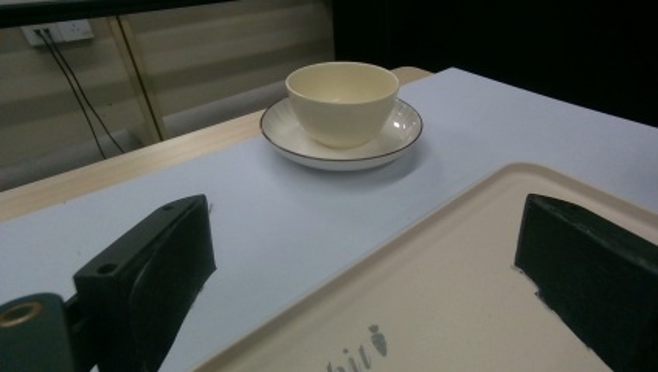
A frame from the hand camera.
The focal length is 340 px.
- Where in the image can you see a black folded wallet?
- Can't see any black folded wallet
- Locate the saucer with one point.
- (x=404, y=127)
